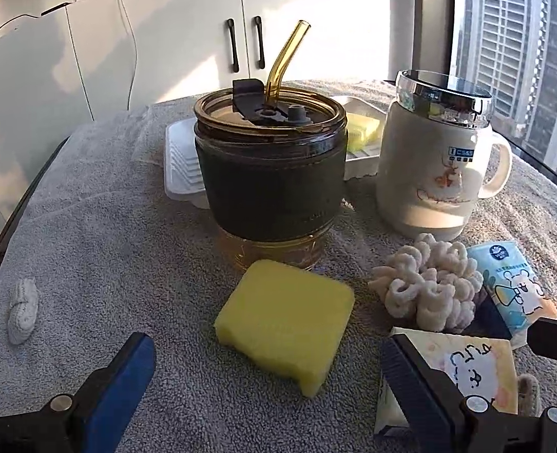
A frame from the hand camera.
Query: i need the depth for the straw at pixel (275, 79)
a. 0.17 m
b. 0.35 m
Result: a. 0.17 m
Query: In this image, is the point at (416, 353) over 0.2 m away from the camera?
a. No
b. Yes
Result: a. No
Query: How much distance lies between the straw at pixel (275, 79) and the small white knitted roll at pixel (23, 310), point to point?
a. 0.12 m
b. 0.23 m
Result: b. 0.23 m
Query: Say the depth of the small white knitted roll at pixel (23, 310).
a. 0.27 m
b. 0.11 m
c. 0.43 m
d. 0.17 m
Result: d. 0.17 m
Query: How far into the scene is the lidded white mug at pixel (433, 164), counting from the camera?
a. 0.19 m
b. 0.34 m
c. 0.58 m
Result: a. 0.19 m
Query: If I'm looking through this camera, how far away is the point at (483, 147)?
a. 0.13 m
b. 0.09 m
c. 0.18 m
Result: c. 0.18 m
